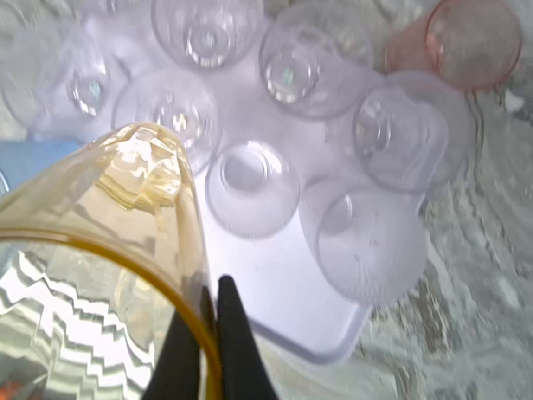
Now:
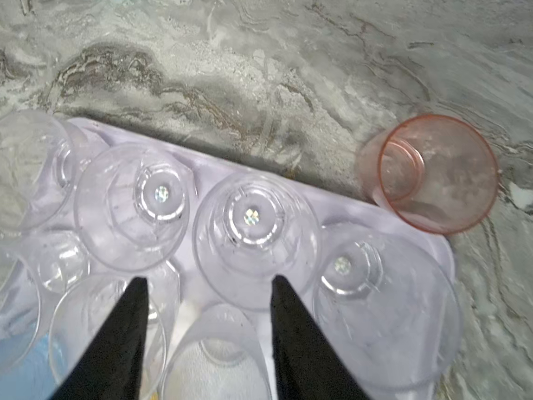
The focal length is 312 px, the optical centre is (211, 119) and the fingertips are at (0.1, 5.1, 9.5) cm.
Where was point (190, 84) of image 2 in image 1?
out of view
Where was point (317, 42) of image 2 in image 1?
out of view
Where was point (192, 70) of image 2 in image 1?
out of view
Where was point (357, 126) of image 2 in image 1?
[394, 18]
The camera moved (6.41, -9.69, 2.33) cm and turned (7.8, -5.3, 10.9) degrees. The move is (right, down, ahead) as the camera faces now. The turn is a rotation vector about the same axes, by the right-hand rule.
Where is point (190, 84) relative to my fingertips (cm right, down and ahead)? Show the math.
In image 1: out of view, so can't triangulate
Estimated depth ≈ 31.5 cm
Right of the camera ≈ -2.1 cm
Down from the camera ≈ -3.3 cm
From the fingertips = (right, down, depth) - fingertips = (-2.1, -3.3, 31.5) - (0.1, 5.1, 9.5) = (-2.2, -8.4, 22.0) cm
Between the fingers? no
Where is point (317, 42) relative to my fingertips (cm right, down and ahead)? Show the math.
In image 1: out of view, so can't triangulate
Estimated depth ≈ 30.6 cm
Right of the camera ≈ 10.5 cm
Down from the camera ≈ -7.1 cm
From the fingertips = (right, down, depth) - fingertips = (10.5, -7.1, 30.6) - (0.1, 5.1, 9.5) = (10.4, -12.2, 21.1) cm
Between the fingers? no
